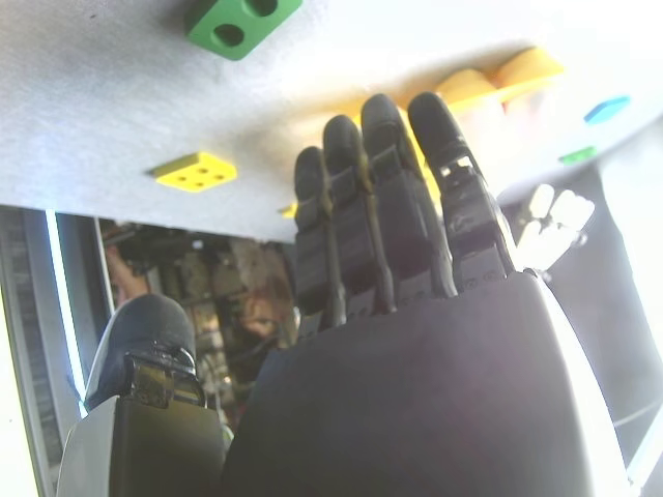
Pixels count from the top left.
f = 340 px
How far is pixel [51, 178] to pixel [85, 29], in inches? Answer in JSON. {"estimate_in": 5.2}
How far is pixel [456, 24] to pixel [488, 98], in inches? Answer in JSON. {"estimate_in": 1.9}
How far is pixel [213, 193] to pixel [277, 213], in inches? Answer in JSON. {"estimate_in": 4.5}
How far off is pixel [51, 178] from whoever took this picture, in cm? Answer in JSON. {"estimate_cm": 21.5}
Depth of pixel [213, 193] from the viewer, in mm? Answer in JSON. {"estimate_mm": 307}
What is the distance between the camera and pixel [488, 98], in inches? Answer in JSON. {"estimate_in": 8.1}
